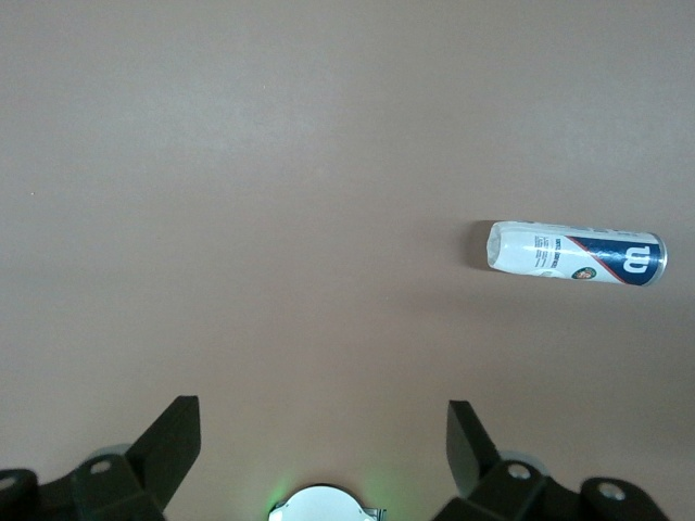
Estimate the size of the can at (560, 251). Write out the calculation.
Actual size ≈ 22.5 cm
Edge pixels: (487, 244), (666, 261)
Size in pixels = √((666 − 487)² + (261 − 244)²) = 180 px
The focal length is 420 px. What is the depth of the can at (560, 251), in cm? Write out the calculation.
Depth = focal length × actual size / size in pixels = 420 × 22.5 / 180 = 52.5 cm
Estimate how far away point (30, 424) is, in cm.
71.6
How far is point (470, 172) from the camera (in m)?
0.60
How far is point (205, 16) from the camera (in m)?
0.56
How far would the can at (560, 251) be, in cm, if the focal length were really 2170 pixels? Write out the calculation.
Depth = focal length × actual size / size in pixels = 2170 × 22.5 / 180 = 271.2 cm
